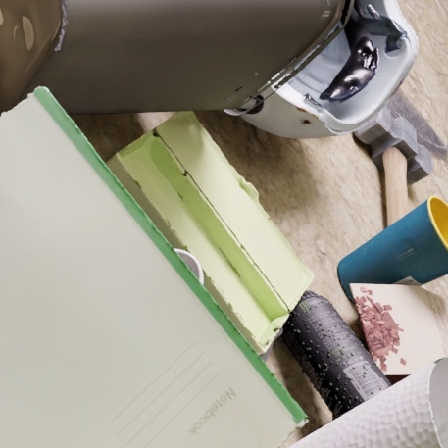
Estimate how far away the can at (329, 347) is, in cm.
74.0
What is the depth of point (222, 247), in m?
0.705
